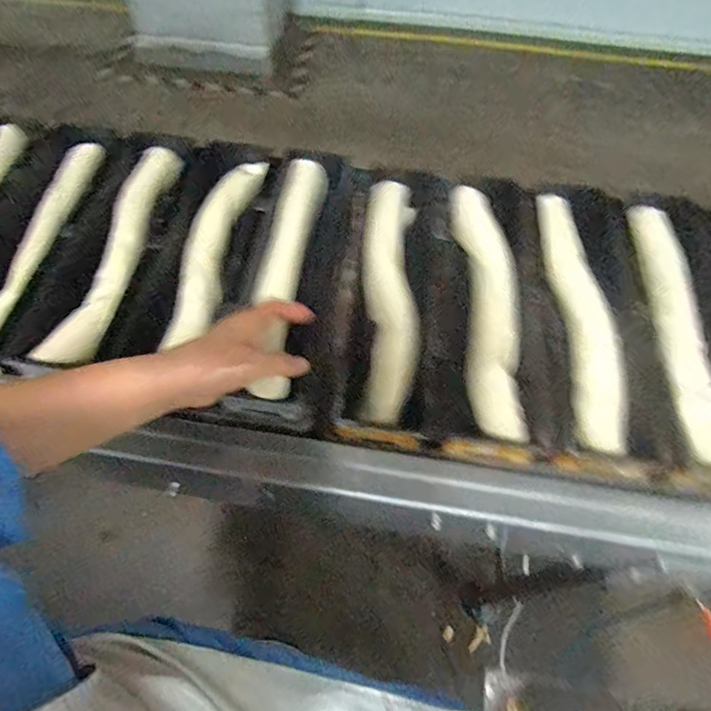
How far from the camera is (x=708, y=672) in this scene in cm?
98.9

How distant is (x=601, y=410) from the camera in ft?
1.64

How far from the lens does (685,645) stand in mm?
1041

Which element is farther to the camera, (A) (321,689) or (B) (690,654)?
(B) (690,654)

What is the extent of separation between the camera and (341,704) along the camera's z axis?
0.49m

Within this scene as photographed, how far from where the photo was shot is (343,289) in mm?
571

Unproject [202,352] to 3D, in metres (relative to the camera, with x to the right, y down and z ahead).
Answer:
(-0.126, -0.002, 0.374)

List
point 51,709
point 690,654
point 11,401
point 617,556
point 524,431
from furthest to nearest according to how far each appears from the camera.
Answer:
point 690,654 > point 617,556 > point 524,431 > point 11,401 > point 51,709

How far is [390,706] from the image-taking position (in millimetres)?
518

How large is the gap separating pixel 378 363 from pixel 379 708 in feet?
1.28

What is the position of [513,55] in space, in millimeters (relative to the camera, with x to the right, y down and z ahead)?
(632, -1216, 2014)

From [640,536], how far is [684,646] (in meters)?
0.83

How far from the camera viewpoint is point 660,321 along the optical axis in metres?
0.56

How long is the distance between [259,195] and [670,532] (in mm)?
615

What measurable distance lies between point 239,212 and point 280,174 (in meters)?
0.08

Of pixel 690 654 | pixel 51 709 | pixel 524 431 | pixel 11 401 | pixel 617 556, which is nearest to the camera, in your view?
pixel 51 709

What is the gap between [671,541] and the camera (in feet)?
1.60

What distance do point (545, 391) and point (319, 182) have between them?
1.302 feet

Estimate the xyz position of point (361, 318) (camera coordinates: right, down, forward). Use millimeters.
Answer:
(5, -43, 551)

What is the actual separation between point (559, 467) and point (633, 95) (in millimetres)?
2116

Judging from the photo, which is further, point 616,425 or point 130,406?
point 616,425

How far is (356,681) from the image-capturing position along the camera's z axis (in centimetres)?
53.2

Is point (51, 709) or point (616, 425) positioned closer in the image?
point (51, 709)
